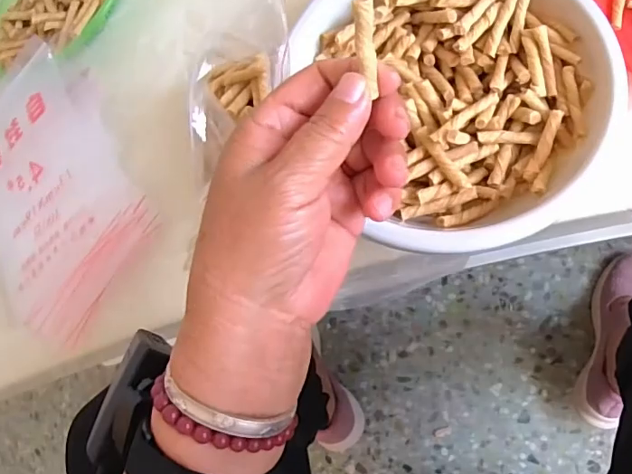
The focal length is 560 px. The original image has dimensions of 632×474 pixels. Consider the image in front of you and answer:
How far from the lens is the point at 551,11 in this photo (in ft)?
1.026

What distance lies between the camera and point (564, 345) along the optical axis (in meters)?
0.717

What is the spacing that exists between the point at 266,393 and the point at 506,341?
1.945 ft

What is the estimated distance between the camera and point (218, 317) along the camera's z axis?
0.213 m

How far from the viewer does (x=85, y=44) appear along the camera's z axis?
1.370 ft

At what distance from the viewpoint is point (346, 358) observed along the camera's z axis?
791 millimetres

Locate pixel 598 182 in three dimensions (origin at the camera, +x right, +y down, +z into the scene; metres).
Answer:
(0.181, -0.042, 0.333)

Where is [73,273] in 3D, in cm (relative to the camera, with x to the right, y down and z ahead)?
(-19.2, 1.7, 40.6)

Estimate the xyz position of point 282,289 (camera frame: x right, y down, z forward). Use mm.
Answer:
(-13, 20, 218)

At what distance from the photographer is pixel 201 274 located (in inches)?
8.52

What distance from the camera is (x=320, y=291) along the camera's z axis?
23.7 centimetres

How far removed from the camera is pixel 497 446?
0.717 metres

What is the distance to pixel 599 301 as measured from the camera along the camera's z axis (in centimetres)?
69.8

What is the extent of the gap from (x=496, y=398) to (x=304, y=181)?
2.075 ft
